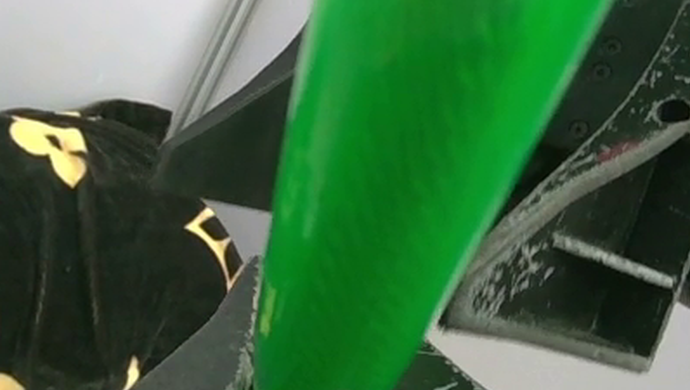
**Question:** Find the distance between the spot at (163, 276) and the camera. Use a full sentence.
**Answer:** Relative to the camera, the spot at (163, 276) sits at a depth of 29.6 inches.

**Question:** Camera-to-spot at (288, 2) range? Use a full sentence.
**Answer:** The z-distance from the camera to the spot at (288, 2) is 41.6 inches.

**Question:** Give me the depth of the spot at (560, 253). Use a full sentence.
**Answer:** Judging by eye, the spot at (560, 253) is 7.7 inches from the camera.

**Question:** Which is nearer to the camera, would you say: the spot at (234, 356) or the spot at (134, 318)? Use a full sentence.
**Answer:** Looking at the spot at (234, 356) and the spot at (134, 318), the camera sits closer to the spot at (234, 356).

